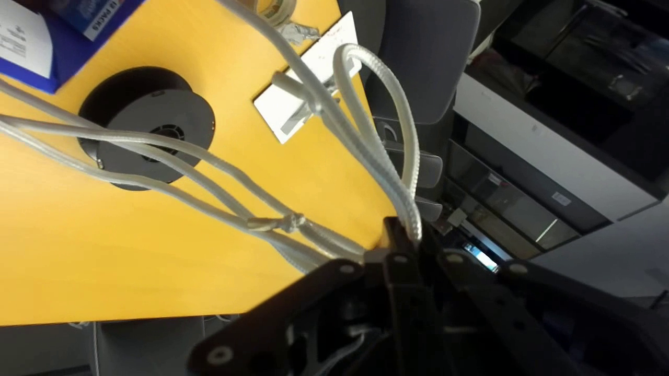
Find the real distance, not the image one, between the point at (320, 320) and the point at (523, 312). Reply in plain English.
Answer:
The straight-line distance between the point at (320, 320) and the point at (523, 312) is 5.6 centimetres.
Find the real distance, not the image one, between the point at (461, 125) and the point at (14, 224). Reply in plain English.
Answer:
The straight-line distance between the point at (461, 125) and the point at (14, 224) is 553.9 centimetres.
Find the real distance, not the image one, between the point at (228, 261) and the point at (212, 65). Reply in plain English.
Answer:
The straight-line distance between the point at (228, 261) and the point at (212, 65) is 74.7 centimetres.
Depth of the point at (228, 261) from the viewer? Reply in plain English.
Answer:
The picture puts the point at (228, 261) at a depth of 125.2 centimetres.
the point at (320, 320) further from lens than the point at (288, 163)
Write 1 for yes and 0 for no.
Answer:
0
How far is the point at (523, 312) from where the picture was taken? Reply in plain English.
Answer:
Relative to the camera, the point at (523, 312) sits at a depth of 9.4 centimetres.
